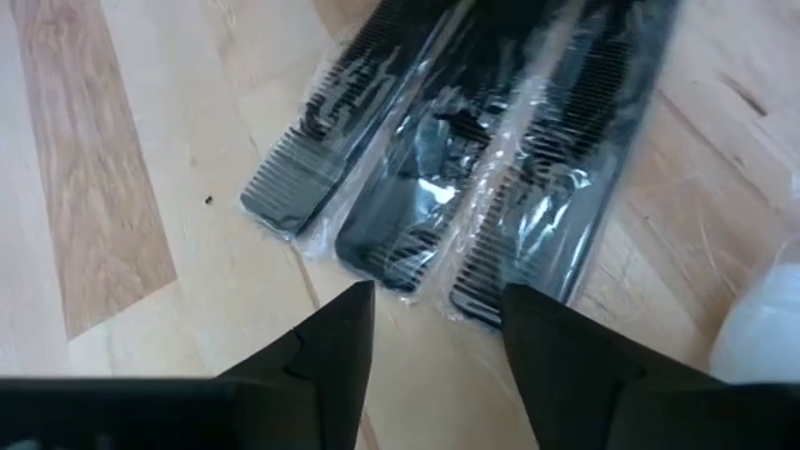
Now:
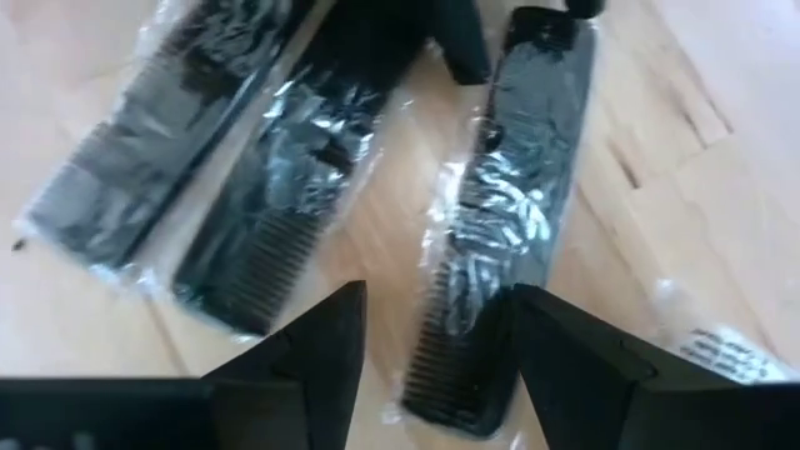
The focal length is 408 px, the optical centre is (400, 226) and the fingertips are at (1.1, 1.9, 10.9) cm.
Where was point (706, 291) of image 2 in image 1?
out of view
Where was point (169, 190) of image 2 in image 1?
[339, 172]
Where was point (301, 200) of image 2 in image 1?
[444, 167]
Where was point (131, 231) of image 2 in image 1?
[311, 206]
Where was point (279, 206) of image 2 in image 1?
[424, 174]
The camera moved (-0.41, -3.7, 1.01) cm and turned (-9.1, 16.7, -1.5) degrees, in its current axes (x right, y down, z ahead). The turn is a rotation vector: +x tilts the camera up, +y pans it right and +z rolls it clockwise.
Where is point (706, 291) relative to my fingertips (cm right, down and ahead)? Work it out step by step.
In image 1: out of view, so can't triangulate
Depth ≈ 11.9 cm
Right of the camera = (x - centre x) * depth / focal length = (706 - 400) * 11.9 / 408 = 8.9 cm
Down from the camera = (y - centre y) * depth / focal length = (291 - 226) * 11.9 / 408 = 1.9 cm
Offset = (right, down, depth) - fingertips = (8.9, 1.9, 11.9) - (1.1, 1.9, 10.9) = (7.8, 0.0, 1.0) cm
Between the fingers? no
